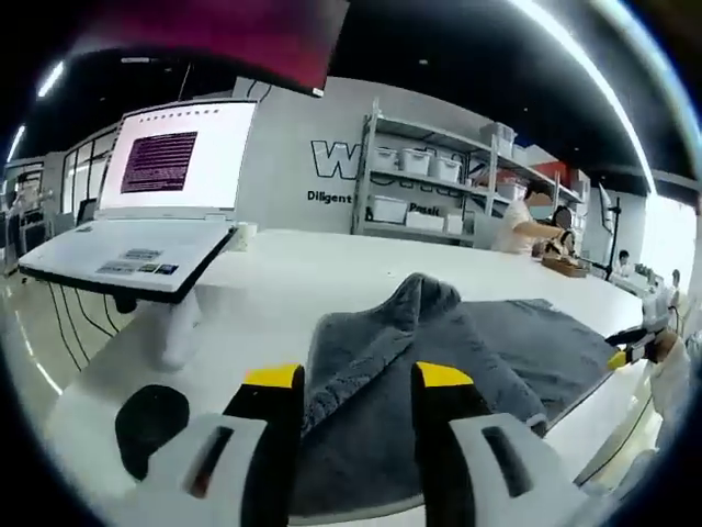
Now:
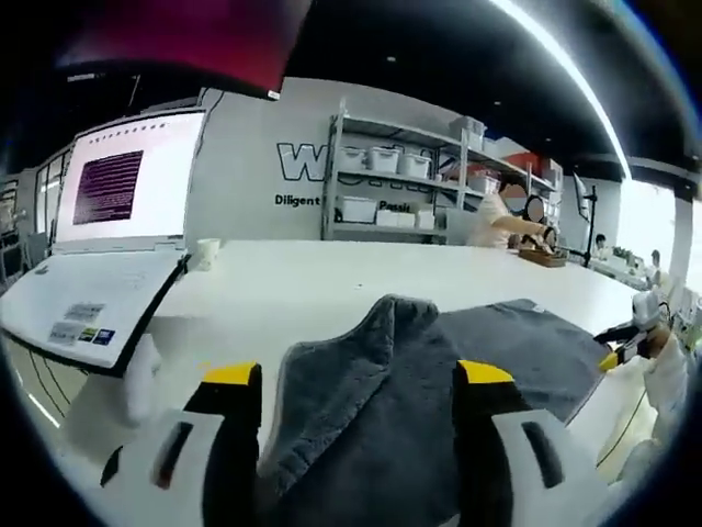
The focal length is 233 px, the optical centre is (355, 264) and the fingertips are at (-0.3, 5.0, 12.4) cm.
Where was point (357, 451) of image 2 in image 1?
[382, 398]
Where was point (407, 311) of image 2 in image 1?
[432, 290]
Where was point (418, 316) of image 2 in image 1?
[442, 298]
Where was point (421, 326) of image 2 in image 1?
[444, 307]
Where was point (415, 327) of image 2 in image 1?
[438, 307]
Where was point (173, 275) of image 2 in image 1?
[225, 240]
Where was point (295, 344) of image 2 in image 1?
[328, 314]
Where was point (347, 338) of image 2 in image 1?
[376, 311]
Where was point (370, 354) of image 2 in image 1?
[396, 322]
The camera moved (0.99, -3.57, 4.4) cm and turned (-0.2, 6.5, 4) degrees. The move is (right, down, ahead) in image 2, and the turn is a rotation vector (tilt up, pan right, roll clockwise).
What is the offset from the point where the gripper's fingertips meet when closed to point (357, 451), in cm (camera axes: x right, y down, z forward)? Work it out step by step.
In image 1: (382, 398)
Lens distortion: too large to triangulate
Estimated depth ≈ 16.1 cm
Right of the camera ≈ 0.1 cm
Down from the camera ≈ 17.0 cm
From the fingertips = (right, down, depth) − fingertips = (0.1, 17.0, 16.1) − (-0.3, 5.0, 12.4) = (0.4, 12.0, 3.7) cm
Between the fingers? no
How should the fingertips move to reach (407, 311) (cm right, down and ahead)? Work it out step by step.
In image 1: (432, 290)
Lens distortion: small
Corrected for the turn = (432, 290) rotated by (0.2, -6.5, -4) degrees = (405, 284)
Disparity in y = 284 − 311 = -27 px
Pixels from centre = 284 − 264 = 20 px
Depth = (focal length × move down − pixels from centre × move ahead) ÷ disparity = (233 × (-3.57) − 20 × 4.4) ÷ (-27) = (-831.81 − 88) ÷ (-27) = -919.81 ÷ (-27) = 34.1 cm
Right of the camera ≈ 7.8 cm
Down from the camera ≈ 7.1 cm
From the fingertips = (right, down, depth) − fingertips = (7.8, 7.1, 34.1) − (-0.3, 5.0, 12.4) = (8.1, 2.1, 21.7) cm
Between the fingers? no
